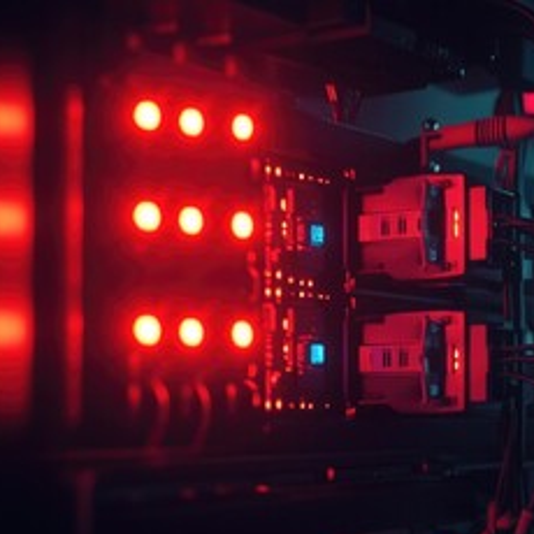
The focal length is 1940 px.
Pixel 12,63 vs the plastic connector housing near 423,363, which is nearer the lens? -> Pixel 12,63 is nearer the lens.
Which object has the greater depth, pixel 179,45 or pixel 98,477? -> Looks like pixel 179,45.
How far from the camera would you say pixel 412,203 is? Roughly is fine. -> Roughly 68 centimetres from the viewpoint.
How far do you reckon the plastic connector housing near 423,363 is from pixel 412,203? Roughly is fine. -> Approximately 6 centimetres.
